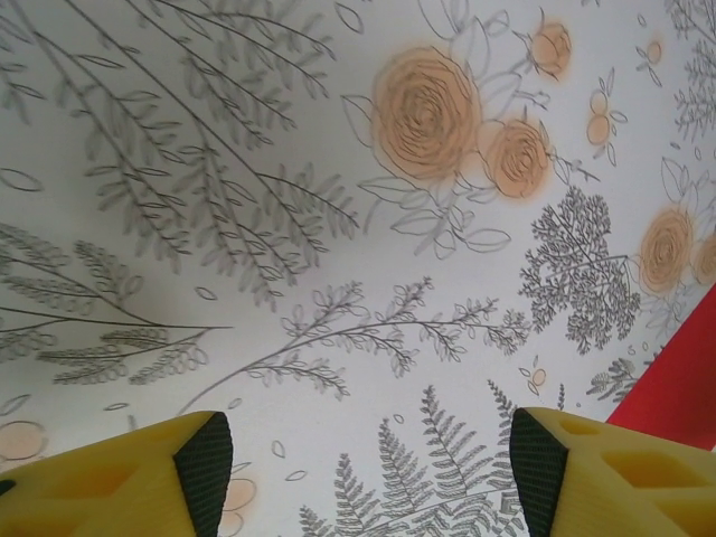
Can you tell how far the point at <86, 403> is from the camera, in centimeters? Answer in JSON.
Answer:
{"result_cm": 10.8}
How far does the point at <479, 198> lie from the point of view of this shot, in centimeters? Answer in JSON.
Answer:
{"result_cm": 15.0}
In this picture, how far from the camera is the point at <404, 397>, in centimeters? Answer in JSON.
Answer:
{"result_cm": 15.2}
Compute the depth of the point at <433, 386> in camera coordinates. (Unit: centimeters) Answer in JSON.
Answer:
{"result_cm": 15.7}
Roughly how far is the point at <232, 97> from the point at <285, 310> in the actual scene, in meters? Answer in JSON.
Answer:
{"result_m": 0.059}
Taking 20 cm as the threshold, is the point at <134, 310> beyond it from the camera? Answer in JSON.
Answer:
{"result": false}
